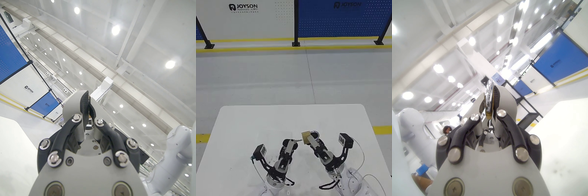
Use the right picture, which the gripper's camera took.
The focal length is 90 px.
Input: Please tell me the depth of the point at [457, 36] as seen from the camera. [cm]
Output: 280 centimeters
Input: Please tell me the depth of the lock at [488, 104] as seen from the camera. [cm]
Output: 17 centimeters
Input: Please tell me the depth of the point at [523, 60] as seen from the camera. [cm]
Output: 510 centimeters
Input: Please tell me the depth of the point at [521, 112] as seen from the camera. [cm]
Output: 323 centimeters
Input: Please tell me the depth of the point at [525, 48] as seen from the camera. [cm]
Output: 470 centimeters
